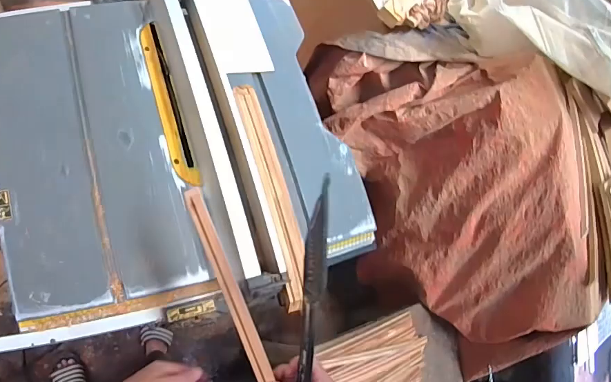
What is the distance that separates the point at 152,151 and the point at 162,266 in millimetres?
194

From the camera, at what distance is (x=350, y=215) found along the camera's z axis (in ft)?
2.733

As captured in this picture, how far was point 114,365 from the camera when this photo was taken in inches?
51.12

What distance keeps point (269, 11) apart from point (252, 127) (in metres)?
0.334

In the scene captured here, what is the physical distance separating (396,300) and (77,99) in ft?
3.998

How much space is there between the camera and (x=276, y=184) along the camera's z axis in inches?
28.93

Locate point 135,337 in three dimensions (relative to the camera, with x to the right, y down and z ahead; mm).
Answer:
(-584, 539, 1378)

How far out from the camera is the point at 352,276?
5.321 ft

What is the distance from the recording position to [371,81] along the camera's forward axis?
1308 mm

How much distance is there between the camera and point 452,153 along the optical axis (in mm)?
1182

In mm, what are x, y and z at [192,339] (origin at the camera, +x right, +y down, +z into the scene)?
(-403, 565, 1496)

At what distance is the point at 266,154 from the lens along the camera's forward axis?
742mm

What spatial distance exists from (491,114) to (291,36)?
0.575m

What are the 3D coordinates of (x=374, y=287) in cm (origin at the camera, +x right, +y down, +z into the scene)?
(26.8, 34.7, 153.0)

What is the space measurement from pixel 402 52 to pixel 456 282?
0.692m

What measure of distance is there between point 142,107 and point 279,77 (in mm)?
295

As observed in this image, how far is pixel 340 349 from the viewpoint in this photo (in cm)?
114.1

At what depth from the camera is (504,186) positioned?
108.3cm
